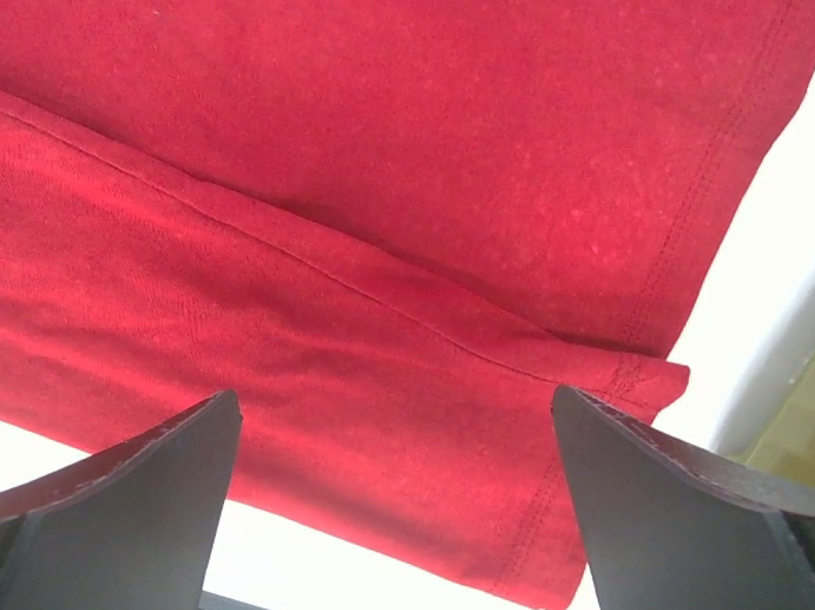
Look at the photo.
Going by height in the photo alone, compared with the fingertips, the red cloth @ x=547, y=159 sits higher.
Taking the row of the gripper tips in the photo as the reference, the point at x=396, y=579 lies below it.
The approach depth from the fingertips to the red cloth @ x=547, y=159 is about 11.4 cm.
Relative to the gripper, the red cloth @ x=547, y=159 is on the right.
